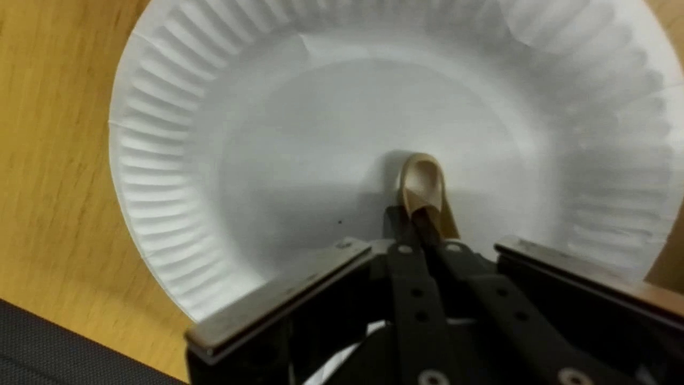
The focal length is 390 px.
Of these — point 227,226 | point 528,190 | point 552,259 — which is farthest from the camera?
point 227,226

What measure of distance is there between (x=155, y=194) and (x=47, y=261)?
0.100 m

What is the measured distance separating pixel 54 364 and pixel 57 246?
0.103 m

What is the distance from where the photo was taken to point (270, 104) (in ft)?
0.532

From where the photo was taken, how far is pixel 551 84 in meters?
0.142

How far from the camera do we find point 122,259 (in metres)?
0.216

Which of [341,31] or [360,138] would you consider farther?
[360,138]

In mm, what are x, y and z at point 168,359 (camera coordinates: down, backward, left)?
(107, -252, 111)

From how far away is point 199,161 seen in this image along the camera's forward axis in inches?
7.01

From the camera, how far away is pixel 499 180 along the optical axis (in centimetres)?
16.6

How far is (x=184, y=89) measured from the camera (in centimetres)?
15.9

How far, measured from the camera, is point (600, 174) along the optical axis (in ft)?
0.496

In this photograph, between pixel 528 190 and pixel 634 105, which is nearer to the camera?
pixel 634 105

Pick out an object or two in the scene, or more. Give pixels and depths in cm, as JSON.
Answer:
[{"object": "white plate", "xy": [155, 176], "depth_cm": 17.9}]

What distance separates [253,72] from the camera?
156mm

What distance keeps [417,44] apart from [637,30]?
69 millimetres

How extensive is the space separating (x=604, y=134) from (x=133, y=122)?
185 millimetres

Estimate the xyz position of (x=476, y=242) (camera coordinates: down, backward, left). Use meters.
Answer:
(0.022, -0.179, -0.062)
